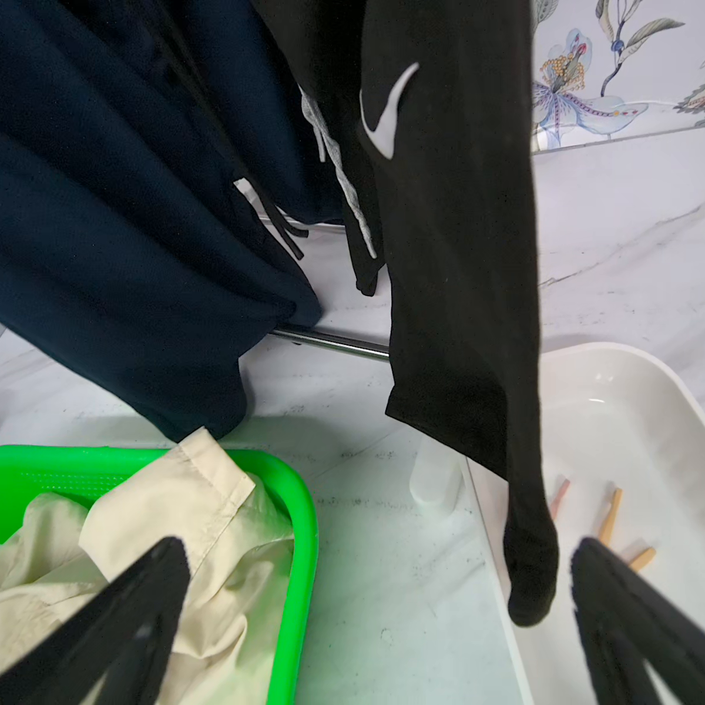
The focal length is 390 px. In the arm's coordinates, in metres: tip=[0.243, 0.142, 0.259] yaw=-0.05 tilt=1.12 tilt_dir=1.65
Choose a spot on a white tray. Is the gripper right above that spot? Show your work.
White tray: at (630, 434)
Going straight down, the gripper lands at: (463, 625)
Gap right in the image ≈ 0.149 m
Gap up in the image ≈ 0.121 m
Image right, in the arm's axes = (cos(yaw), sin(yaw)) = (cos(-0.05), sin(-0.05)) = (0.999, -0.050)
Image up, in the arm's axes = (-sin(yaw), cos(yaw)) = (0.050, 0.999)
Move = gap right * image right + gap up * image up = 0.149 * (0.999, -0.050) + 0.121 * (0.050, 0.999) = (0.155, 0.113) m
New position = tip + move = (0.243, 0.142) + (0.155, 0.113) = (0.398, 0.255) m
Distance to move = sqrt(0.155^2 + 0.113^2) = 0.192 m
Lined up (within 0.02 m)? 0.192 >= 0.02, so no
